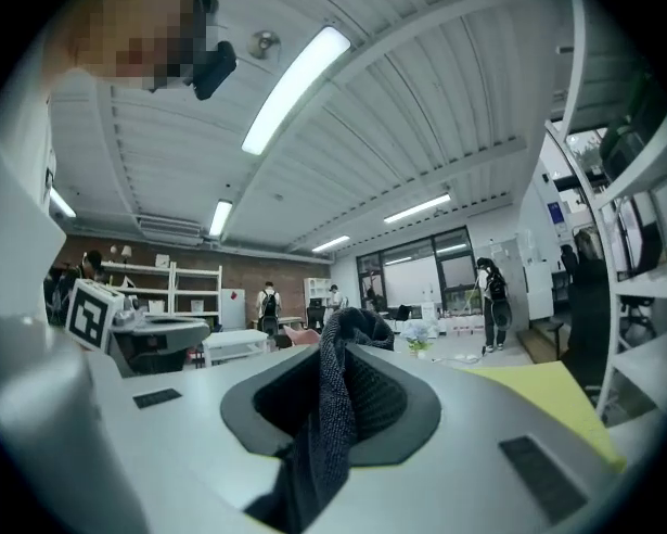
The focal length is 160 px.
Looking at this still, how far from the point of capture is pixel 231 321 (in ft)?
10.323

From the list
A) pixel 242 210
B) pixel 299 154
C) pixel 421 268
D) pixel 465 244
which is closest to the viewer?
pixel 299 154

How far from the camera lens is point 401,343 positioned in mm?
3458

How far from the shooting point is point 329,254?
5.827m

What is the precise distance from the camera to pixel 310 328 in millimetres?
3790

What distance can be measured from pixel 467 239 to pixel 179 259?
7043mm

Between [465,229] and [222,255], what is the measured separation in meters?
6.268

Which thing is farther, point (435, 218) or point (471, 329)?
point (435, 218)

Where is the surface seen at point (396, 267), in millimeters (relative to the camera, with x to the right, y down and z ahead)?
(1898, 19, 4791)

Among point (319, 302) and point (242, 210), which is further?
point (319, 302)

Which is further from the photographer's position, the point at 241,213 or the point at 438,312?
the point at 438,312

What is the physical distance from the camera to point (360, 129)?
1486 millimetres

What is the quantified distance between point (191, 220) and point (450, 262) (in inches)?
241.53

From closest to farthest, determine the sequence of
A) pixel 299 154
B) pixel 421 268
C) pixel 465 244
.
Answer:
pixel 299 154
pixel 465 244
pixel 421 268

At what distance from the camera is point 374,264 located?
521.0cm

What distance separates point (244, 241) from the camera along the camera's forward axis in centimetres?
424.0

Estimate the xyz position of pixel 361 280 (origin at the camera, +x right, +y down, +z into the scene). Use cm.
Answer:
(95.2, 46.0, 549.8)

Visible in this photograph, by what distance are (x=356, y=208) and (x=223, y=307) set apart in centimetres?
345.8

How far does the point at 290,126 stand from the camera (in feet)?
3.807

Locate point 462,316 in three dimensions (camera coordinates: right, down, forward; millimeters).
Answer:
(2946, 1136, 3128)

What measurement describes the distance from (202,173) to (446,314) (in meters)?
5.552

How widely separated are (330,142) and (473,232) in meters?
3.775

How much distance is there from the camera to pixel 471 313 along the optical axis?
3.229 m
